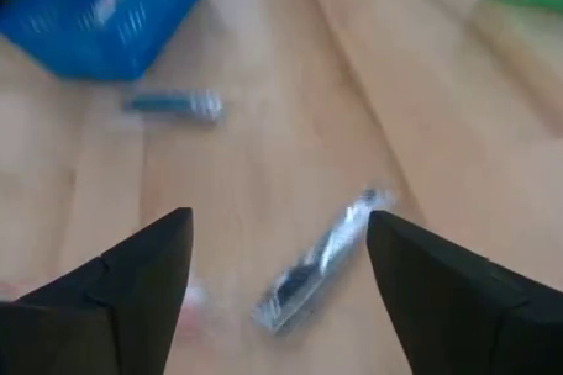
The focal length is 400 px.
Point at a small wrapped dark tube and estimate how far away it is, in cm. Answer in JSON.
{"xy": [319, 263], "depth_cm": 17.5}
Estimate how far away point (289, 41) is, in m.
0.281
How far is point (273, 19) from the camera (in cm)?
30.2
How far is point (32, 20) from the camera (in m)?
0.317
